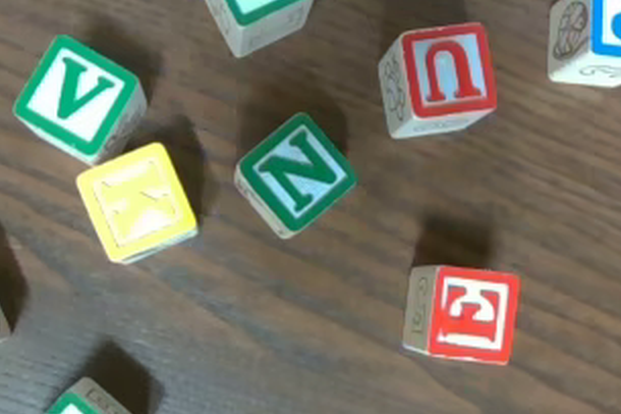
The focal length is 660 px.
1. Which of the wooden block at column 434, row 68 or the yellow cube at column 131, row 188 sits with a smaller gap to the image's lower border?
the yellow cube
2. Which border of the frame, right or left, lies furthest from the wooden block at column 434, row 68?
left
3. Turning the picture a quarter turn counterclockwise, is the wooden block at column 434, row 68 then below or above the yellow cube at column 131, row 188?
above
